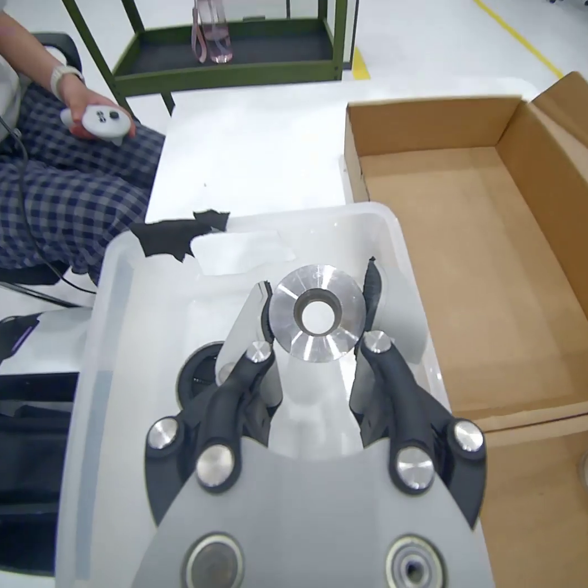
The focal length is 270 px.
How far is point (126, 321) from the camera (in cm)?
19.0
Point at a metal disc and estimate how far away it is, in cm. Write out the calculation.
Location: (307, 284)
Edges: (317, 265), (317, 362)
Size in pixels = 362 - 265 = 97 px
Physical size ≈ 4.1 cm
Depth = focal length * physical size / size in pixels = 270 * 4.1 / 97 = 11.4 cm
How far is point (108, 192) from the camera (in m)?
0.356
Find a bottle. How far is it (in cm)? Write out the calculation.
Location: (211, 31)
Edges: (192, 31), (228, 31)
Size in pixels = 228 - 192 = 36 px
Physical size ≈ 10.4 cm
Depth = focal length * physical size / size in pixels = 270 * 10.4 / 36 = 78.0 cm
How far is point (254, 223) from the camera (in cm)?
18.4
